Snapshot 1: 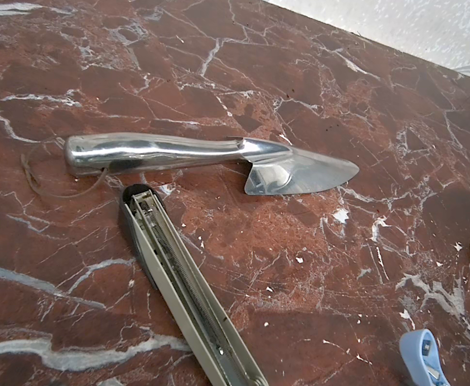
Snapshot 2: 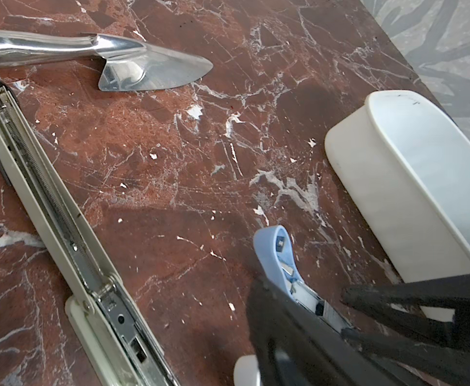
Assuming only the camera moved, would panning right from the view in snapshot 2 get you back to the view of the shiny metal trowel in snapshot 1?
no
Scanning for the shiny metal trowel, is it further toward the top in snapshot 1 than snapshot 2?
no
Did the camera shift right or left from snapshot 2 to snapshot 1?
left
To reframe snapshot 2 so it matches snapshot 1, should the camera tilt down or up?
up
